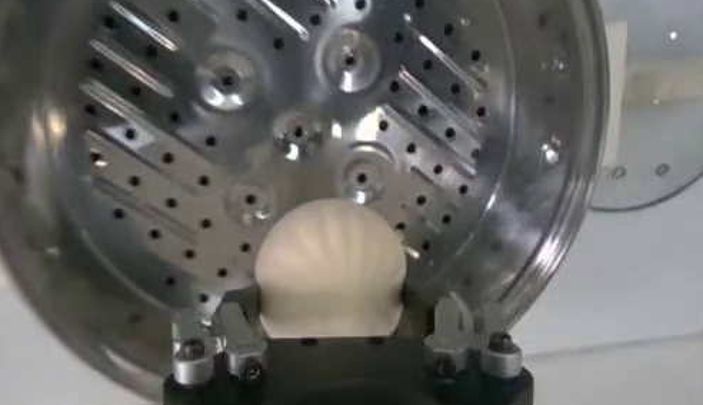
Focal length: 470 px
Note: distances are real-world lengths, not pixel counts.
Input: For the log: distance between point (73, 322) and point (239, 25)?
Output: About 167 millimetres
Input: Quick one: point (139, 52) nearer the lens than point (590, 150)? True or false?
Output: True
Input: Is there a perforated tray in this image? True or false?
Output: True
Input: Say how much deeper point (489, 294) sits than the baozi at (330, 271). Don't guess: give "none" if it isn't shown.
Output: About 77 millimetres
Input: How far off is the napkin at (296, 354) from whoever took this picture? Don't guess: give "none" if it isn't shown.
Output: none
